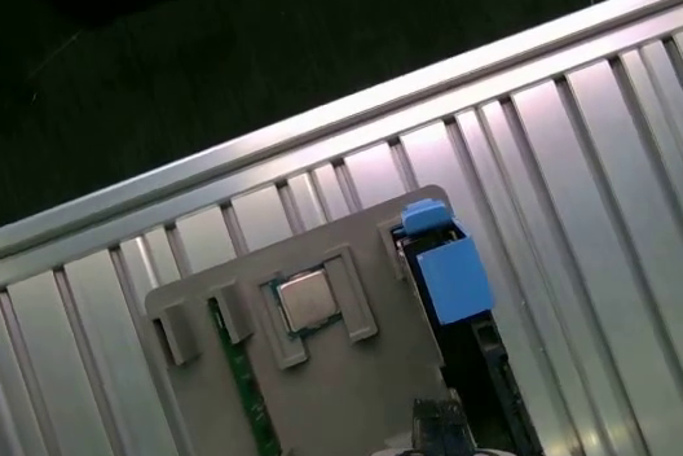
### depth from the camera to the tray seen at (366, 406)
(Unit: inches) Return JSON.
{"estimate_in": 12.6}

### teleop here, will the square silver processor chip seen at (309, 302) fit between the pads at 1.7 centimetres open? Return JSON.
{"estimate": false}

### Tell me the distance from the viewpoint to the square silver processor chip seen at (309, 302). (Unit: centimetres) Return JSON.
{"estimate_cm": 31.5}

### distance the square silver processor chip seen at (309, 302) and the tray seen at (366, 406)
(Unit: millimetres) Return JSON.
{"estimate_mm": 75}

